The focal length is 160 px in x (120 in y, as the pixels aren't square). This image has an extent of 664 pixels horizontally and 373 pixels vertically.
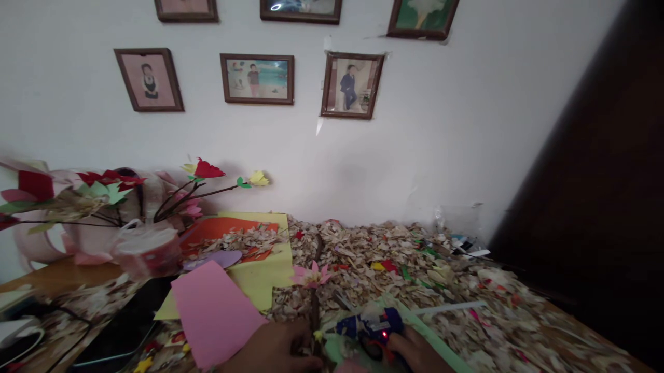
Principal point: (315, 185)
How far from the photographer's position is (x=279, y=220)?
1.961 feet

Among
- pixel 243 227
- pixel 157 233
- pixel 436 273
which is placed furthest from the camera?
pixel 243 227

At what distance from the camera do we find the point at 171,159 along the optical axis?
0.57m

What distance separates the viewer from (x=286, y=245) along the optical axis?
50.0 centimetres

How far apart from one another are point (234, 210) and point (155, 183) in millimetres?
252

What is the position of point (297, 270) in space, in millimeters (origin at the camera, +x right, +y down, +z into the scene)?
(-43, 272, 398)

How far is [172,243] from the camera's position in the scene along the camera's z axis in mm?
381

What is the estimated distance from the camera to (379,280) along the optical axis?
1.347 feet

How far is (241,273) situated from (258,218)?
0.850ft

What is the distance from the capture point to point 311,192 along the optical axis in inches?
23.50

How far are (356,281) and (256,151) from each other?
56.9 cm

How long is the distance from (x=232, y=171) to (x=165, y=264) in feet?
1.20

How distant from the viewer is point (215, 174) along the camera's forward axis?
0.45m

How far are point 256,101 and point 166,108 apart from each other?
0.888 ft

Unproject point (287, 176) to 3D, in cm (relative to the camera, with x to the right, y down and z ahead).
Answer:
(-9.4, -4.6, 57.6)

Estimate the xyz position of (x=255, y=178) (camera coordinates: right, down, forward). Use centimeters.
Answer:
(-19.0, -3.3, 52.5)

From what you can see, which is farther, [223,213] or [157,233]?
[223,213]

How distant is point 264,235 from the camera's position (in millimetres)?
548

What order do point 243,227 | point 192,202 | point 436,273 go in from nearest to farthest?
1. point 436,273
2. point 192,202
3. point 243,227

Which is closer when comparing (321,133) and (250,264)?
(250,264)

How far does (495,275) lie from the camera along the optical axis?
42.2 centimetres

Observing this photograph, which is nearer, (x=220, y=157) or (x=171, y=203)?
(x=171, y=203)

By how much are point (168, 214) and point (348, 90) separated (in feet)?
2.27
